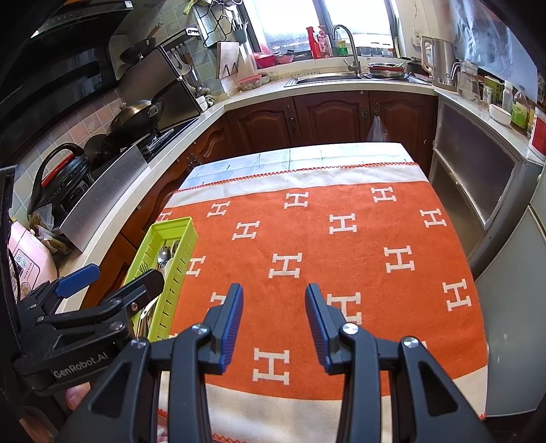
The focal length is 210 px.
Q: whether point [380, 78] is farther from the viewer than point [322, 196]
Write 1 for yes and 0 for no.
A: 1
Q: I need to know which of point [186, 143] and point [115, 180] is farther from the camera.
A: point [186, 143]
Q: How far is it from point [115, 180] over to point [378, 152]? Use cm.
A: 71.6 centimetres
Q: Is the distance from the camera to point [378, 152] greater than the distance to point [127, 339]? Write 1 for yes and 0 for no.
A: 1
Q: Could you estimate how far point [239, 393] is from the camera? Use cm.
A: 20.3 centimetres
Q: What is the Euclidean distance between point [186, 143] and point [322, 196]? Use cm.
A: 55.0 centimetres
